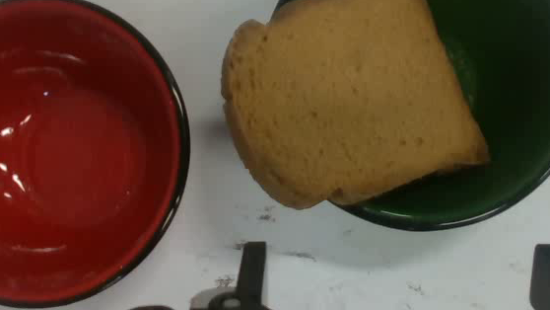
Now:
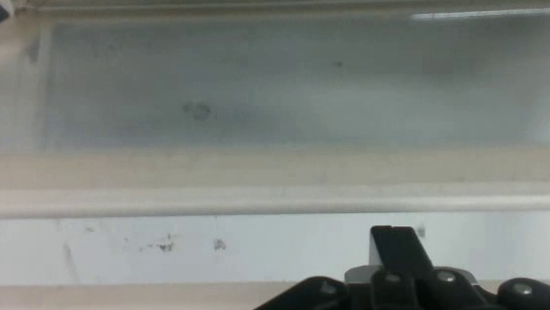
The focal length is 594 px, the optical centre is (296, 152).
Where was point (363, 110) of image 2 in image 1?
out of view
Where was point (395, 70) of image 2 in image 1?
out of view
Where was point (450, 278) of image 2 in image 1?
on the gripper
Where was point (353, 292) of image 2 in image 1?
on the gripper
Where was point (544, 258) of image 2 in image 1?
out of view
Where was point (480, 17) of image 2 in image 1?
out of view
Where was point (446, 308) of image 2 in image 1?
on the gripper
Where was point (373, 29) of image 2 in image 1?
out of view
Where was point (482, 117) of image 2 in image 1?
out of view
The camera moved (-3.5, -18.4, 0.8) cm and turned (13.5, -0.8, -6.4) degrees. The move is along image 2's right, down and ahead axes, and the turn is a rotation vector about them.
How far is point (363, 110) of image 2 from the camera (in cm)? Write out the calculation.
Match in image 1: out of view, so can't triangulate
Depth by eye ≈ 41.5 cm
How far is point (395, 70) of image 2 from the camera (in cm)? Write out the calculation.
Match in image 1: out of view, so can't triangulate
Depth by eye ≈ 42.2 cm
